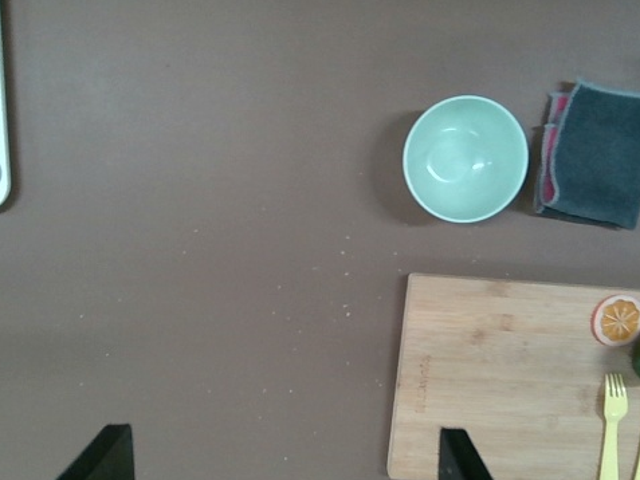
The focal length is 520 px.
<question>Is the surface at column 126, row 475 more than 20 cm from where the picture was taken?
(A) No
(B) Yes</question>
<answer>(A)</answer>
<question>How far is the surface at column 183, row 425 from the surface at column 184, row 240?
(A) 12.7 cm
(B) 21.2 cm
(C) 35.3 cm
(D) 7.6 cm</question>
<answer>(B)</answer>
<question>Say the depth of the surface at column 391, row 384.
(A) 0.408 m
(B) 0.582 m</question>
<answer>(B)</answer>
